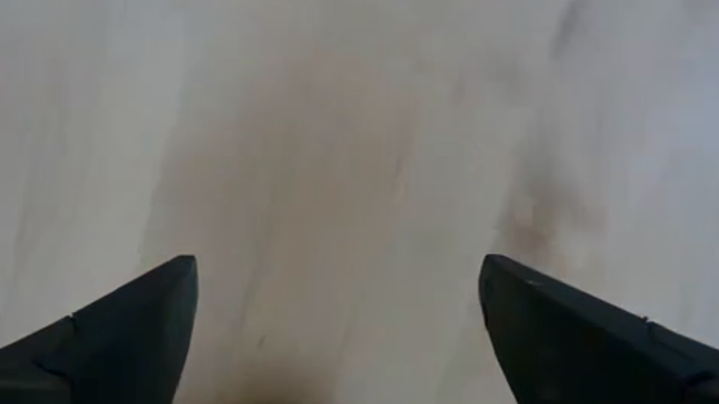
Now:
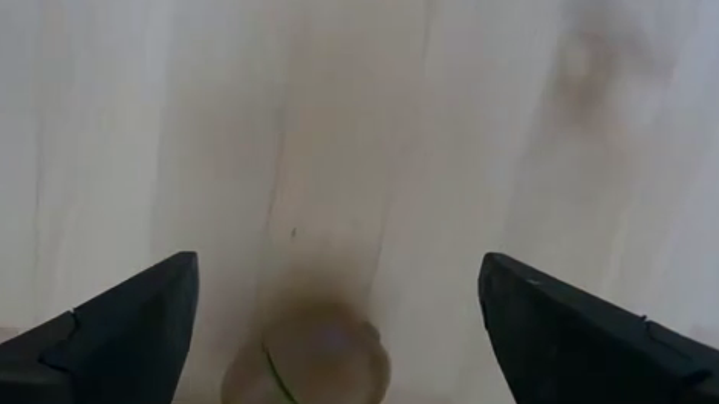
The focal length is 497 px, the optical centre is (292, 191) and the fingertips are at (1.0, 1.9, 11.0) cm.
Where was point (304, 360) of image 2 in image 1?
out of view
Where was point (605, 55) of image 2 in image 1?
[547, 211]
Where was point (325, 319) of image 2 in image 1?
out of view
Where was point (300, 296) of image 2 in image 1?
out of view
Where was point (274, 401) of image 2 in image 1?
out of view
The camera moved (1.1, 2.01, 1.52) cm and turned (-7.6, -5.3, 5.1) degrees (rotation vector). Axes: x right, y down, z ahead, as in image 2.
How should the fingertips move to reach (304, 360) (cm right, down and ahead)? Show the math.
Match in image 1: out of view, so can't triangulate
Depth ≈ 18.2 cm
Right of the camera = (x − centre x) × depth ÷ focal length = (304 − 292) × 18.2 ÷ 497 = 0.4 cm
Down from the camera = (y − centre y) × depth ÷ focal length = (360 − 191) × 18.2 ÷ 497 = 6.2 cm
From the fingertips = (right, down, depth) − fingertips = (0.4, 6.2, 18.2) − (1.0, 1.9, 11.0) = (-0.6, 4.3, 7.2) cm
If I closed now, would that point be between the fingertips? no
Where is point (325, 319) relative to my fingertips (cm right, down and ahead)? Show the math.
Match in image 1: out of view, so can't triangulate
Depth ≈ 20.8 cm
Right of the camera = (x − centre x) × depth ÷ focal length = (325 − 292) × 20.8 ÷ 497 = 1.4 cm
Down from the camera = (y − centre y) × depth ÷ focal length = (319 − 191) × 20.8 ÷ 497 = 5.4 cm
From the fingertips = (right, down, depth) − fingertips = (1.4, 5.4, 20.8) − (1.0, 1.9, 11.0) = (0.4, 3.5, 9.8) cm
If I closed now, would that point be between the fingertips? no
